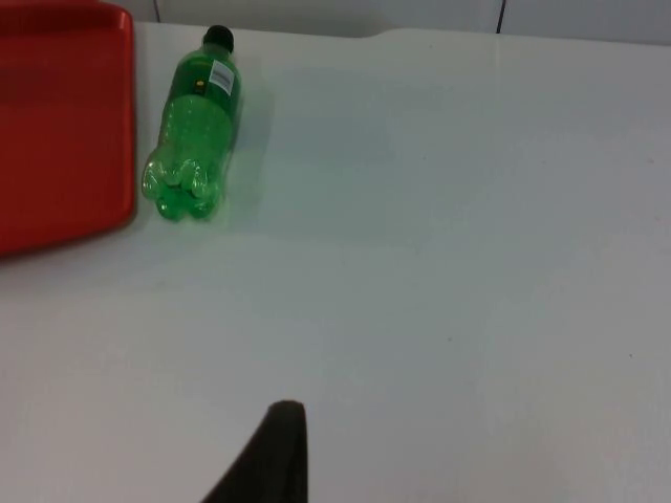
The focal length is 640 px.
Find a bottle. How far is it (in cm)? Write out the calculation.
Location: (182, 178)
Edges: (163, 117), (234, 130)
Apparent size = √((234 - 163)² + (130 - 117)²) = 72 px
True size ≈ 5.9 cm
Distance = focal length × true size / apparent size = 640 × 5.9 / 72 = 52.4 cm
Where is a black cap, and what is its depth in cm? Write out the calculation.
Location: (220, 36)
Edges: (207, 32), (233, 41)
Apparent size = √((233 - 207)² + (41 - 32)²) = 28 px
True size ≈ 2.6 cm
Distance = focal length × true size / apparent size = 640 × 2.6 / 28 = 59.4 cm
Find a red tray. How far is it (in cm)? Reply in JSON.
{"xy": [66, 51], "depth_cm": 68.5}
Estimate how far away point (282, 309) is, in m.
0.466
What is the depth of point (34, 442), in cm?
40.4
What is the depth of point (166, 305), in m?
0.471
